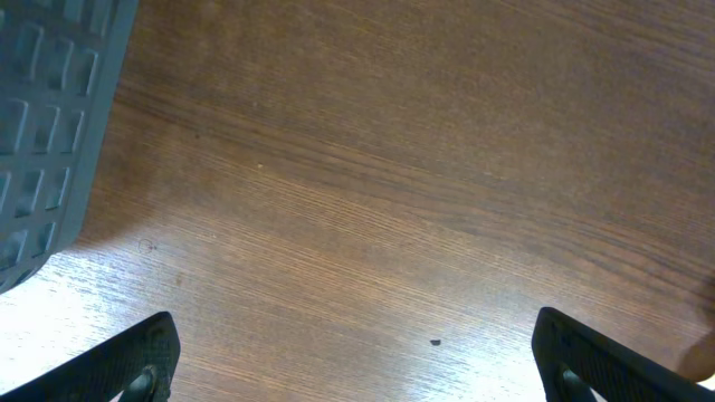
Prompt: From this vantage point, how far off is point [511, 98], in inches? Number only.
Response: 10.9

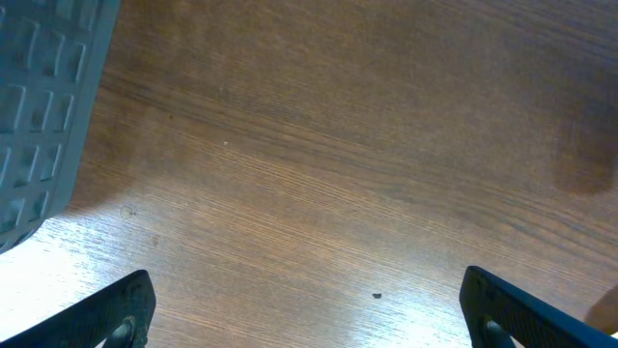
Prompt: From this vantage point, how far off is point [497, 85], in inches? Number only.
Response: 10.9

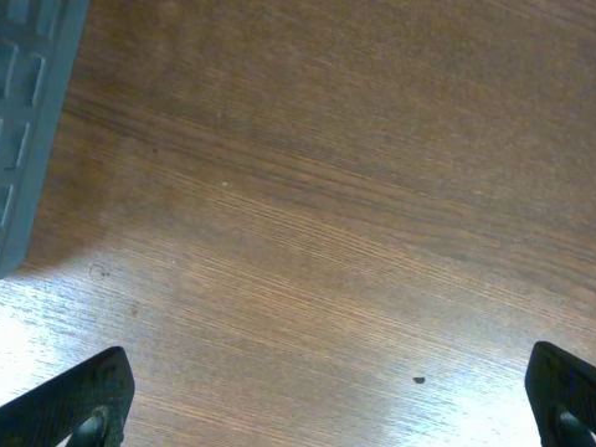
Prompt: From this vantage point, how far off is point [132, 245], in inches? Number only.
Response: 11.4

